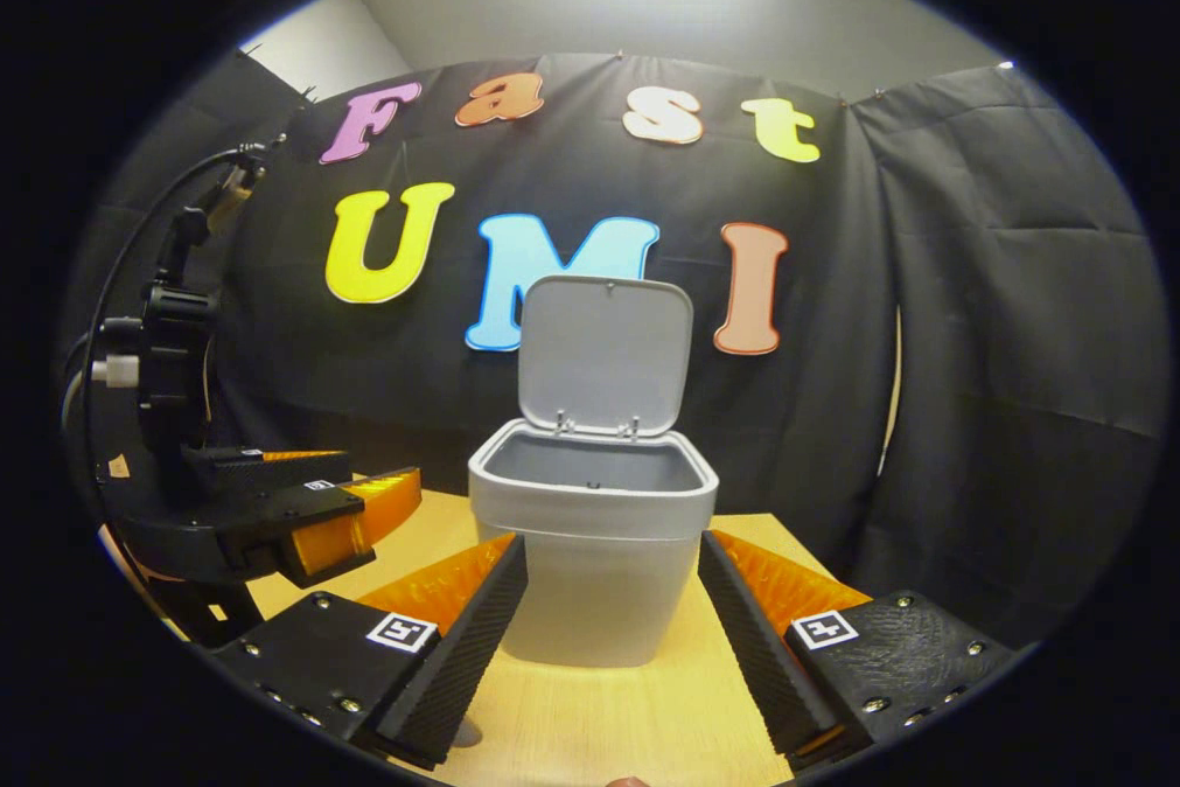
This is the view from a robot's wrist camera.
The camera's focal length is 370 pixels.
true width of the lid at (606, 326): 19 cm.
